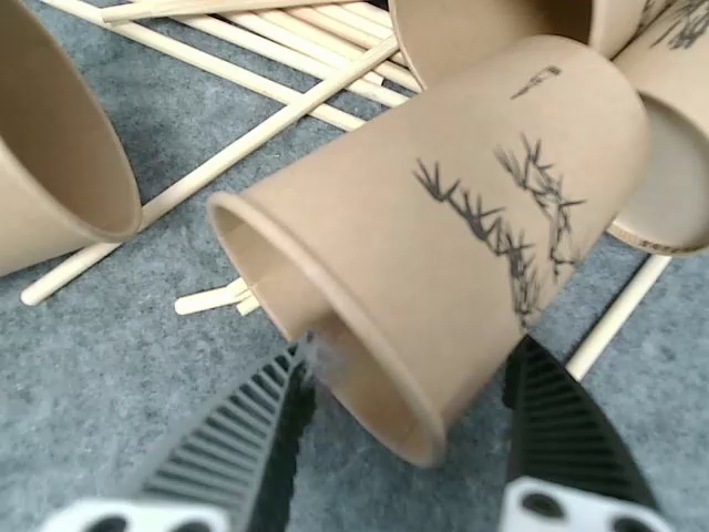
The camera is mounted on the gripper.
The camera sees the spot at (487, 459) at a depth of 151 mm.
Looking at the spot at (188, 405) and the spot at (425, 247), the camera sits closer to the spot at (425, 247).
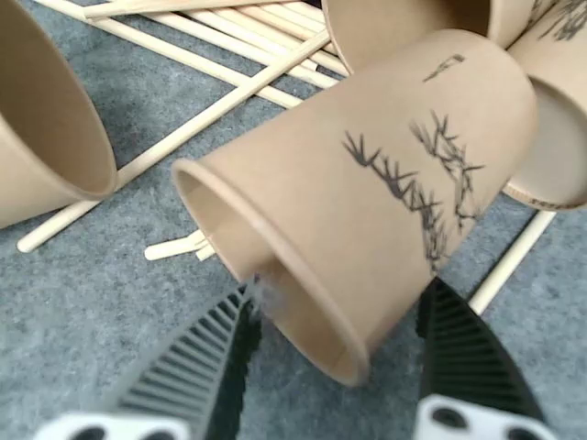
The camera sees the spot at (118, 356) at a depth of 149 mm.
Looking at the spot at (286, 68) and the spot at (370, 269), the camera sits closer to the spot at (370, 269).
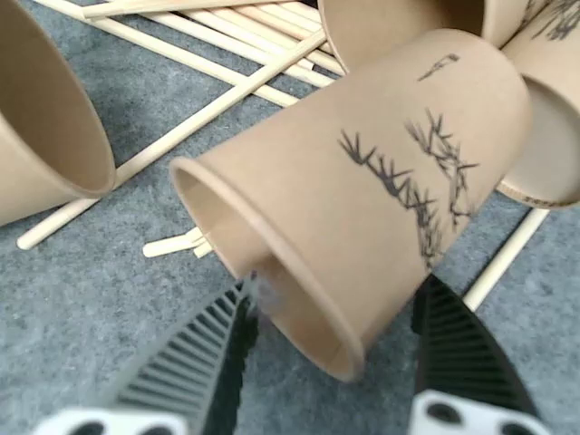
The camera sees the spot at (358, 272) at a depth of 86 mm.
Looking at the spot at (74, 137) and the spot at (34, 203), the camera sits closer to the spot at (34, 203).
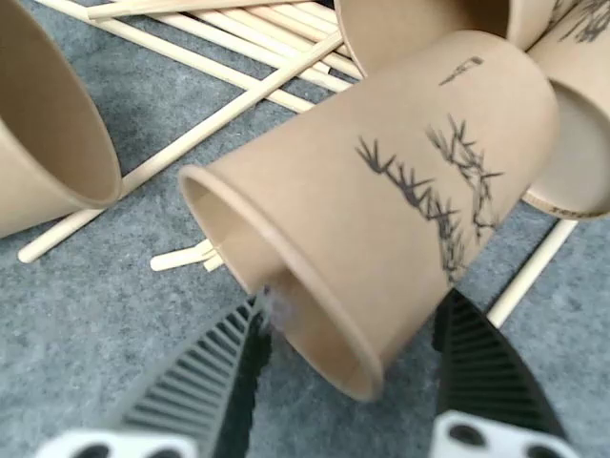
The camera sees the spot at (445, 119) at a depth of 103 mm.
Looking at the spot at (323, 195) and the spot at (63, 319), the camera sits closer to the spot at (323, 195).
